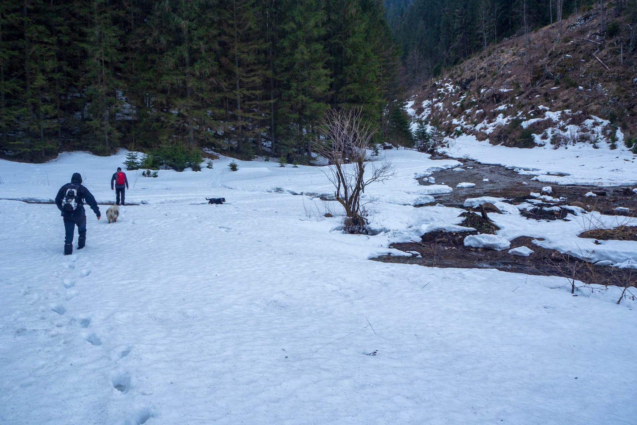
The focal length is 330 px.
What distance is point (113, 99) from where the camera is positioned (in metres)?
24.8

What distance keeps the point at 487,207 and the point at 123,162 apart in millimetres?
21744

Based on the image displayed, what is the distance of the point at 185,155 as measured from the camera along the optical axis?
23.0 metres

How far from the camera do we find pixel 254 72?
89.6 feet

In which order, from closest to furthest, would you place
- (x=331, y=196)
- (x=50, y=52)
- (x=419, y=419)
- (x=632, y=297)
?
(x=419, y=419)
(x=632, y=297)
(x=331, y=196)
(x=50, y=52)

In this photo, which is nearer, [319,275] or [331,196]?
[319,275]

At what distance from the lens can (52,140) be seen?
78.3 feet

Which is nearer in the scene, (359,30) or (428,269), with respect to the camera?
(428,269)

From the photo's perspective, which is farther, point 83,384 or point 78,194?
point 78,194

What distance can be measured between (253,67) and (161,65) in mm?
7105

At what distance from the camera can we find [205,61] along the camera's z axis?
25141mm

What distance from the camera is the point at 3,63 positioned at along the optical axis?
73.6 ft

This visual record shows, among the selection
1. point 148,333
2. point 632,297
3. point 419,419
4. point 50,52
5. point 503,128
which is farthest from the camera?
point 503,128

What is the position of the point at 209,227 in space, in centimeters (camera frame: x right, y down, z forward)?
(-338, 46, 1013)

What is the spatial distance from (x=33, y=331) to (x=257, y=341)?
2.56m

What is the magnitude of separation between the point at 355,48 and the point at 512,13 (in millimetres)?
44795

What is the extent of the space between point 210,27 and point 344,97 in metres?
12.3

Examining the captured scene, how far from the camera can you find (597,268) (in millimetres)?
6629

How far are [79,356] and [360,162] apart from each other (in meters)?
8.10

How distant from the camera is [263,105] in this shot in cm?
2894

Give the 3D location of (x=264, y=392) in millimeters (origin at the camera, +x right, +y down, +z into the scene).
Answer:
(-480, 1601, 2908)

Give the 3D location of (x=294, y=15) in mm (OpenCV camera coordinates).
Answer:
(-1856, -15405, 25578)

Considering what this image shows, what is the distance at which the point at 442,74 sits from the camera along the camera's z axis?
57.4 meters
